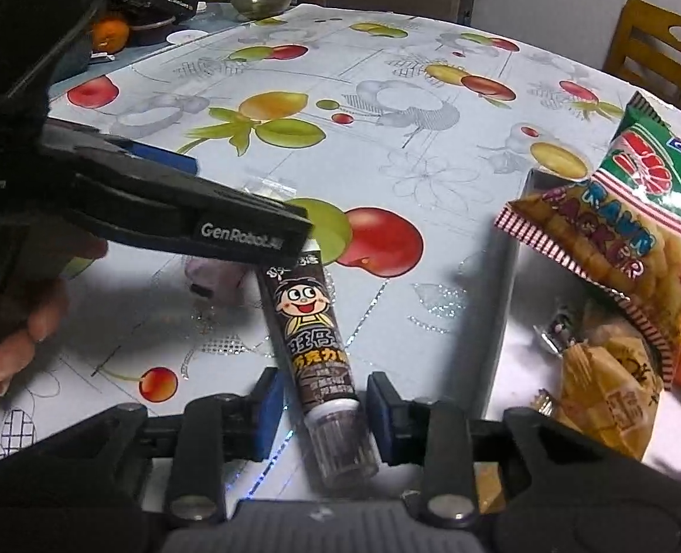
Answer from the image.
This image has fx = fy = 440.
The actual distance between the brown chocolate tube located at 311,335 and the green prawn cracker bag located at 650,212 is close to fifteen centimetres.
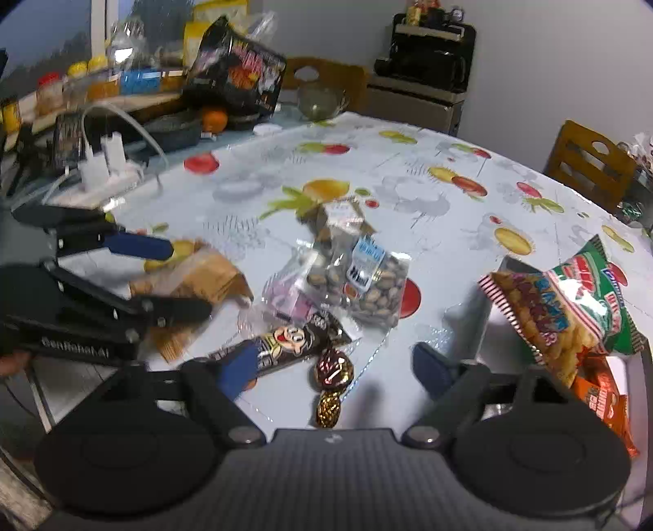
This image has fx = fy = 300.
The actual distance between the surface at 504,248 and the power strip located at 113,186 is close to fifty-two centimetres.
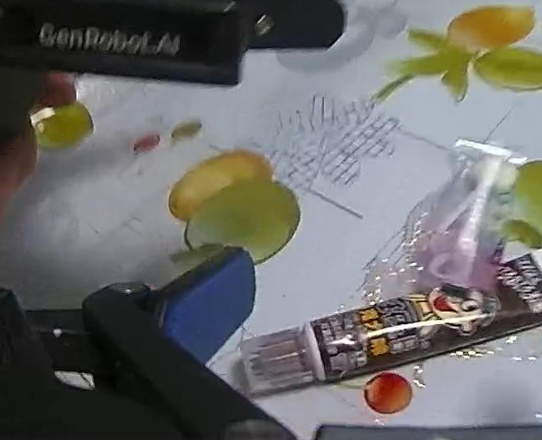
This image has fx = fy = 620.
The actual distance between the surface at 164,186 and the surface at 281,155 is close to seven centimetres.
